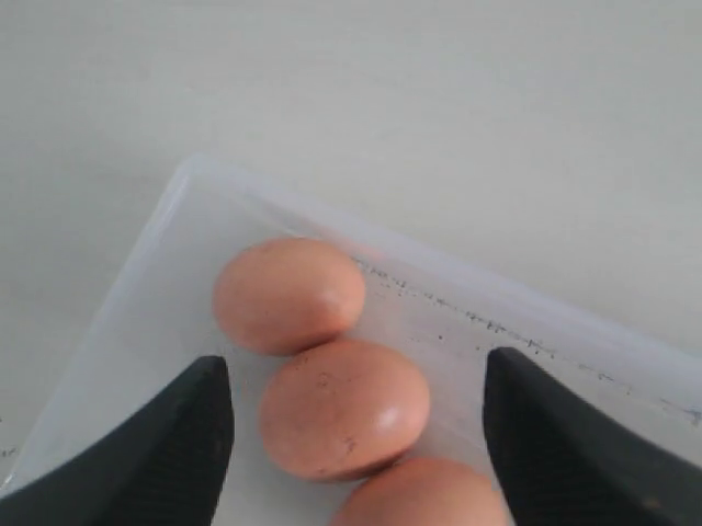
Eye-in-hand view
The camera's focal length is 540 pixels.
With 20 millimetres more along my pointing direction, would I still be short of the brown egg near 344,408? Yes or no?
Yes.
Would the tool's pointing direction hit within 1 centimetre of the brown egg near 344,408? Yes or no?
No.
